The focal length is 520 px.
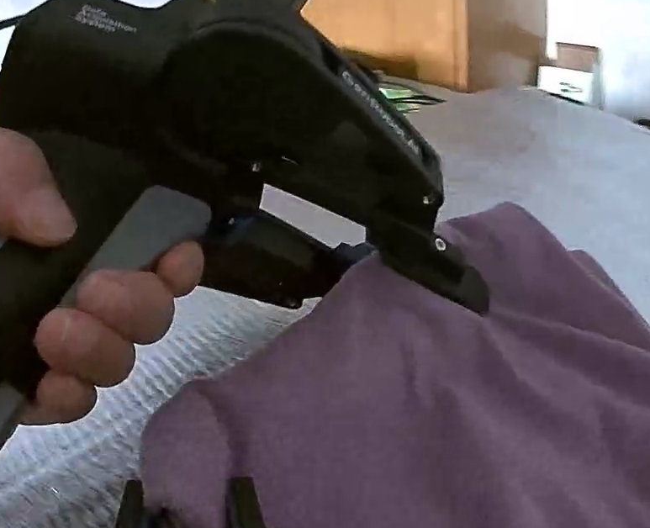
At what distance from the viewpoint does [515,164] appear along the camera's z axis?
0.361 metres

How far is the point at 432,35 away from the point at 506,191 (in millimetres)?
819

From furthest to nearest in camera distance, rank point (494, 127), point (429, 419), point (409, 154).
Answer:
1. point (494, 127)
2. point (429, 419)
3. point (409, 154)

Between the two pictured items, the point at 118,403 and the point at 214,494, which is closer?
the point at 214,494

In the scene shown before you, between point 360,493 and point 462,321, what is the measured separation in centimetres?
6.6

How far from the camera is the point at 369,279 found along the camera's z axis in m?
0.158

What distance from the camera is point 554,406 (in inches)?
5.78

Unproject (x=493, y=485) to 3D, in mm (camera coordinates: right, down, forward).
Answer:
(47, 55, 123)

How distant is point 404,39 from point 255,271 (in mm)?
1050

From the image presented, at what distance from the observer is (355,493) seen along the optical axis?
0.121m

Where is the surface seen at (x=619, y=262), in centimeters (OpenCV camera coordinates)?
(16.9, -0.9, 25.9)

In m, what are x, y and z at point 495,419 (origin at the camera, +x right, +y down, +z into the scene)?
(0.052, 0.043, 0.142)

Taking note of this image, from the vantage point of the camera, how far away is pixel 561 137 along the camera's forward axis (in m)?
0.423

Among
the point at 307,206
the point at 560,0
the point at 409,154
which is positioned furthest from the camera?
the point at 560,0

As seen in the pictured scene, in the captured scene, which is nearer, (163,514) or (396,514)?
(163,514)

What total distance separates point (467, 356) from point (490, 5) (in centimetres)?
112.6

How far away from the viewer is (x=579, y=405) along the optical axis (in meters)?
0.148

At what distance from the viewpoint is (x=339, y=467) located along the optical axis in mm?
125

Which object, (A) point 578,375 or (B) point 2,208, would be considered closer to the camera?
(B) point 2,208

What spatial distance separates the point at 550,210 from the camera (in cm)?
30.3

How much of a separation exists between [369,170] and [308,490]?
7.8 cm

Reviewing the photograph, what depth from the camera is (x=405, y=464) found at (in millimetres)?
129
